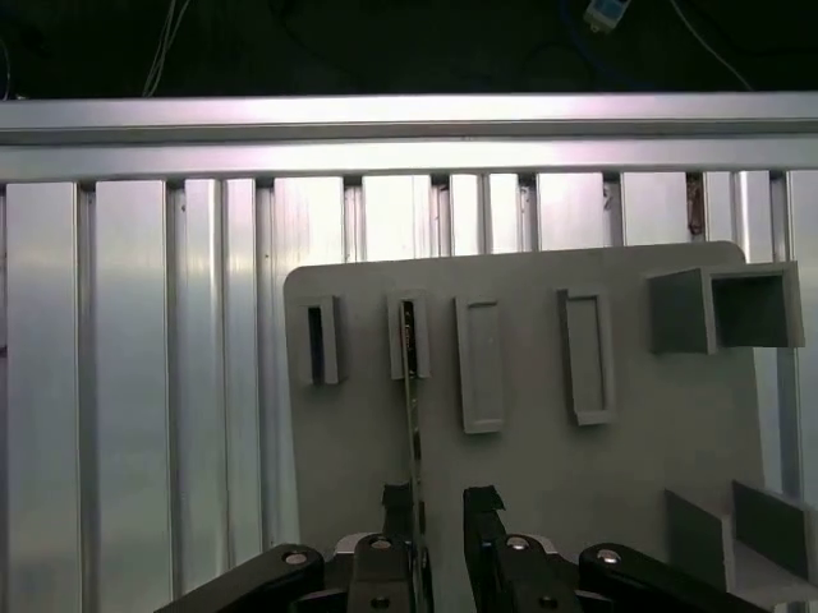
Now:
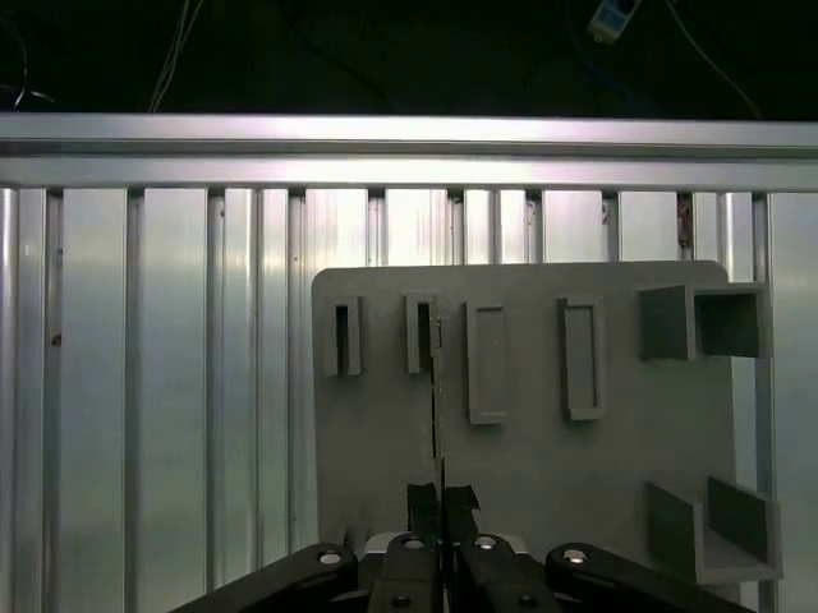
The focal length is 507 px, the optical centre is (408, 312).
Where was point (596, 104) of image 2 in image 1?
hidden
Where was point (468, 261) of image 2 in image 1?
[456, 252]
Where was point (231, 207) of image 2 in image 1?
[193, 200]
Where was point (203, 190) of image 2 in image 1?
[161, 183]
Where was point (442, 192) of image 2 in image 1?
[425, 178]
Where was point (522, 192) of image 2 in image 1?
[514, 176]
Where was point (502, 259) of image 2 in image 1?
[494, 249]
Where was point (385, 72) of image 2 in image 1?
[375, 68]
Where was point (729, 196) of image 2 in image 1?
[743, 175]
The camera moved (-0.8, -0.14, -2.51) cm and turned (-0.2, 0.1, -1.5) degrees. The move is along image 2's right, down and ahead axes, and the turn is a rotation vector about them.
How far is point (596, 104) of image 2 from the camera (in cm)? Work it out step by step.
In image 1: hidden, so can't triangulate
Depth ≈ 111.6 cm
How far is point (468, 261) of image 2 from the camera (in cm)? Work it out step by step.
In image 1: (456, 252)
Lens distortion: small
Corrected for the turn = (456, 252) rotated by (0.2, -0.1, 1.5) degrees = (457, 251)
Disparity in x = 457 - 468 = -11 px
Pixels from centre = 457 - 408 = 49 px
Depth = (focal length · move right - pixels from centre · move ahead) / disparity = (507 · (-0.8) - 49 · (-2.51)) / (-11) = (-405.6 - (-122.99)) / (-11) = -282.61 / (-11) = 25.7 cm
